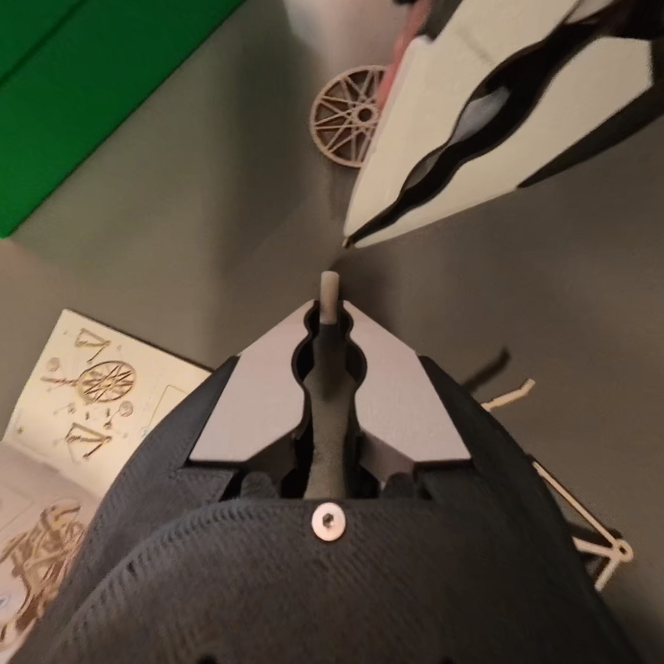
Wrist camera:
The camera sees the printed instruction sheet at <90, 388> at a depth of 167 millimeters.
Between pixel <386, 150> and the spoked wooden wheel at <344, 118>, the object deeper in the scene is the spoked wooden wheel at <344, 118>.
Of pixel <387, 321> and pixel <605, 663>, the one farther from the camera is pixel <387, 321>.
